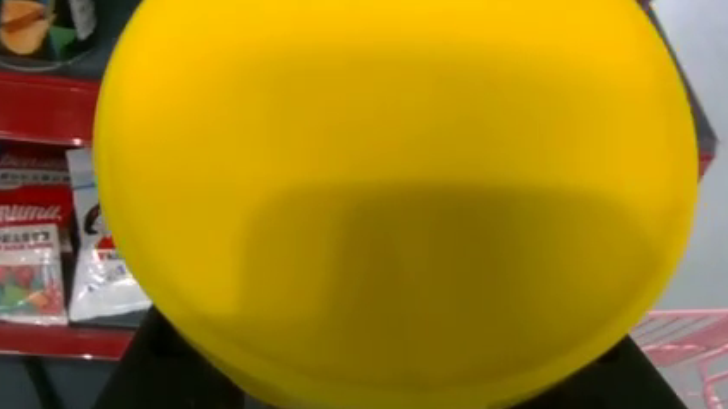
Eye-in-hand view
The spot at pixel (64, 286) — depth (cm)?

Depth: 65.1 centimeters.

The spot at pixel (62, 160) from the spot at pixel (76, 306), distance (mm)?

Around 215 millimeters, point to point.

